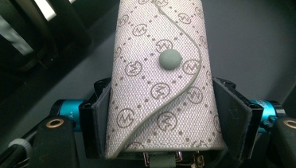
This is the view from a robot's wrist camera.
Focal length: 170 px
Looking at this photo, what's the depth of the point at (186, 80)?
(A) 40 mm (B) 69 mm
B
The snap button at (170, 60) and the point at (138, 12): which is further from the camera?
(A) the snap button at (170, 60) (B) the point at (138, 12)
B
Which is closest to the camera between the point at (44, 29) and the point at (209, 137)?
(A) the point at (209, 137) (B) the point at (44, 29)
A
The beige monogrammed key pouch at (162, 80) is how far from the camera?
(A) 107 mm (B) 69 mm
B
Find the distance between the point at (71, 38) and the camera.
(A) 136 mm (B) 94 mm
A
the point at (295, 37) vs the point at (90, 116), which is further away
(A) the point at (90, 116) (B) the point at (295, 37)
B
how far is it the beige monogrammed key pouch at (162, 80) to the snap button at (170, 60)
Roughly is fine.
9 mm
